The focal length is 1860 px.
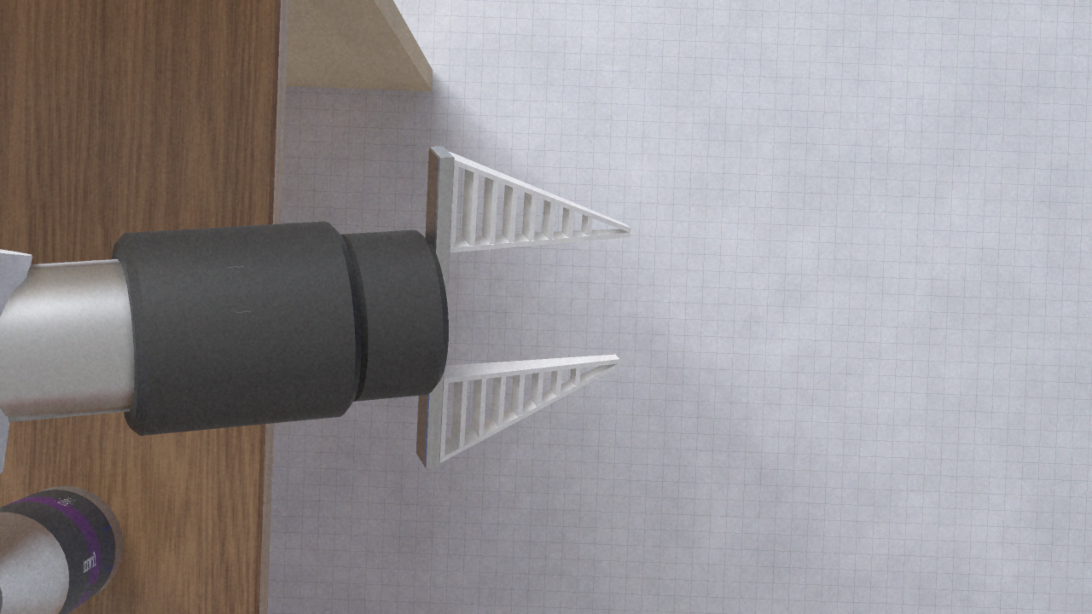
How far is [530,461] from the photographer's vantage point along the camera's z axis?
172.9cm

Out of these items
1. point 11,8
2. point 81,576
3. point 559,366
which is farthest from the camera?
point 11,8

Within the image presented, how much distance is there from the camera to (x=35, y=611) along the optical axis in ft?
2.372

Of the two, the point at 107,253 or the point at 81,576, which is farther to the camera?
the point at 107,253

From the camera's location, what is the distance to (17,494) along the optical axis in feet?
2.768

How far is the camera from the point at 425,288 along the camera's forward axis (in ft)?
2.160

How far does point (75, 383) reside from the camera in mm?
625

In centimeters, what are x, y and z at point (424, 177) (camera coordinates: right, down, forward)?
(-11.3, -12.0, 172.6)

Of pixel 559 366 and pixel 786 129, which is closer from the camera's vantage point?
pixel 559 366

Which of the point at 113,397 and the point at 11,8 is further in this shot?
the point at 11,8

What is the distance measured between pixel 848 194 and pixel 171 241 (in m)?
1.162

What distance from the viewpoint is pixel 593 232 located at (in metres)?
0.700

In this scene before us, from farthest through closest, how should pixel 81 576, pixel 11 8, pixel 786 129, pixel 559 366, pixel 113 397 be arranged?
pixel 786 129
pixel 11 8
pixel 81 576
pixel 559 366
pixel 113 397

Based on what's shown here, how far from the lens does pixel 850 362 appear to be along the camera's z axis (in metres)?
1.727

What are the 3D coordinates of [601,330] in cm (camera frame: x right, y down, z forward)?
(5.1, 2.2, 172.7)

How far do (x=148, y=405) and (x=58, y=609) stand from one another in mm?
156

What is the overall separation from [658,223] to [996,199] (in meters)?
0.315

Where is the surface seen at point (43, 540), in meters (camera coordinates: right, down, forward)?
(-0.199, 0.092, 0.734)

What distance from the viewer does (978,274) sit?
1.726 m

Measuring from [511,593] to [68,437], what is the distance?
931mm

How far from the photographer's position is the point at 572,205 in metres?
0.689

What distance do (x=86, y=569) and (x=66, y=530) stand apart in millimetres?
21

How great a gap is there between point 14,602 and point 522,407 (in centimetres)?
20.7
